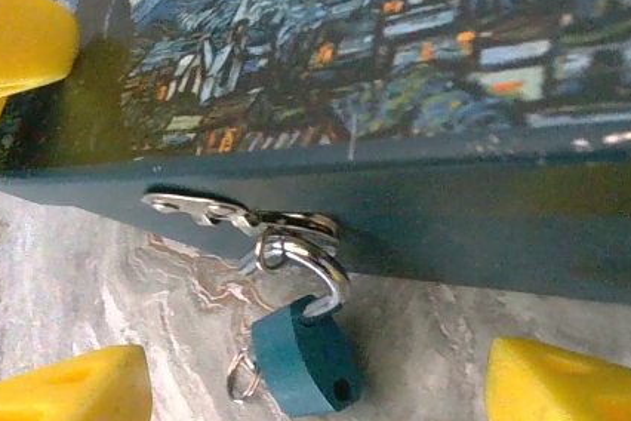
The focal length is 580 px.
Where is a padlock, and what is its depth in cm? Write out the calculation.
Position in the image: (311, 372)
Edge pixels: (279, 308), (330, 410)
Size in the image = sqrt((330 - 279)^2 + (410 - 308)^2) = 114 px
Physical size ≈ 2.4 cm
Depth = focal length * physical size / size in the image = 580 * 2.4 / 114 = 12.2 cm
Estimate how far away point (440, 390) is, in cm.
12.2
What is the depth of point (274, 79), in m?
0.076
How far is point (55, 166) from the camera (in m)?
0.114
